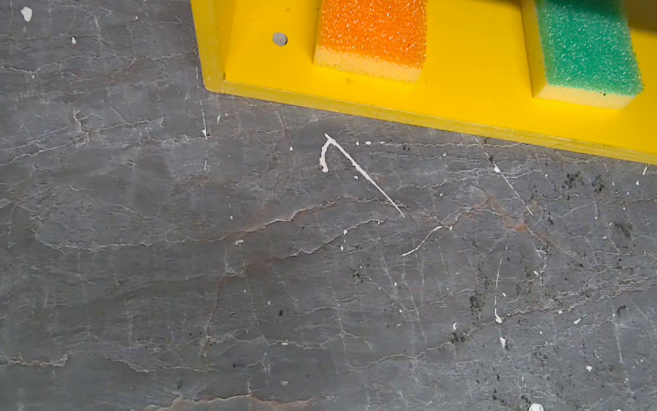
Input: Estimate the distance between the camera and the surface at (352, 2). Use cm. A rough figure will do.
Output: 27 centimeters
Input: How far is the surface at (311, 250) from where the picture was taken, in cm? A rough figure will do.
Output: 24 centimeters
Input: What distance is there between the surface at (588, 286) and the surface at (291, 368), in cm? A rough figure will do.
Output: 19 centimeters
Input: Determine the distance from the surface at (352, 2) to the surface at (442, 227). Use cm. A rough figure will do.
Output: 14 centimeters
